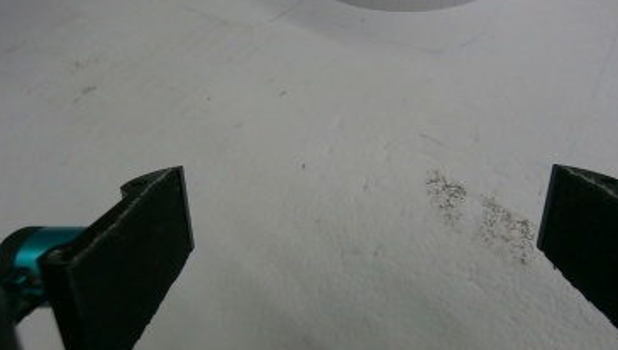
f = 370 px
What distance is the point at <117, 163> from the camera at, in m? Approximately 0.198 m.
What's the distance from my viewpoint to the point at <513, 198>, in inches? That's 6.2 in.
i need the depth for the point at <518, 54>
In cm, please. About 21.3 cm.
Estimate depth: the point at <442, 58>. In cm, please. The camera is 21.9 cm from the point at <442, 58>.
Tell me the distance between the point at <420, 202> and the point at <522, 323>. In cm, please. I get 6.0 cm.
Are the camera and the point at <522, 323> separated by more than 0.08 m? yes
